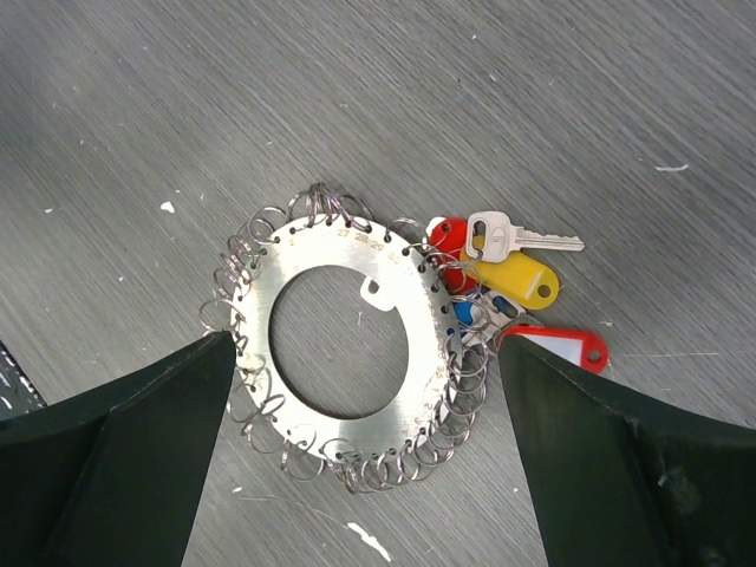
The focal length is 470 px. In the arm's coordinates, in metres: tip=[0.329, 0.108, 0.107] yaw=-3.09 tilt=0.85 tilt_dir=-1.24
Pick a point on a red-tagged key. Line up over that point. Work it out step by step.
Red-tagged key: pixel (581, 347)
Where the gripper would land: (419, 313)
Gap right in the image ≈ 0.075 m
Gap up in the image ≈ -0.015 m
Image right, in the arm's axes = (cos(yaw), sin(yaw)) = (cos(-3.09), sin(-3.09)) = (-0.999, -0.052)
Image up, in the arm's axes = (-sin(yaw), cos(yaw)) = (0.052, -0.999)
Move = gap right * image right + gap up * image up = 0.075 * (-0.999, -0.052) + (-0.015) * (0.052, -0.999) = (-0.076, 0.011) m
Target = tip + move = (0.329, 0.108) + (-0.076, 0.011) = (0.253, 0.119) m
Length of the move = sqrt((-0.076)^2 + 0.011^2) = 0.077 m
Lined up before the move (within 0.02 m)? 0.077 >= 0.02, so no
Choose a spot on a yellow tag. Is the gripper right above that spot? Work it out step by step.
Yellow tag: pixel (521, 278)
Where the gripper would land: (419, 313)
Gap right in the image ≈ 0.048 m
Gap up in the image ≈ 0.018 m
Image right, in the arm's axes = (cos(yaw), sin(yaw)) = (cos(-3.09), sin(-3.09)) = (-0.999, -0.052)
Image up, in the arm's axes = (-sin(yaw), cos(yaw)) = (0.052, -0.999)
Move = gap right * image right + gap up * image up = 0.048 * (-0.999, -0.052) + 0.018 * (0.052, -0.999) = (-0.047, -0.020) m
Target = tip + move = (0.329, 0.108) + (-0.047, -0.020) = (0.282, 0.088) m
Length of the move = sqrt((-0.047)^2 + (-0.020)^2) = 0.051 m
Lined up (within 0.02 m)? 0.051 >= 0.02, so no
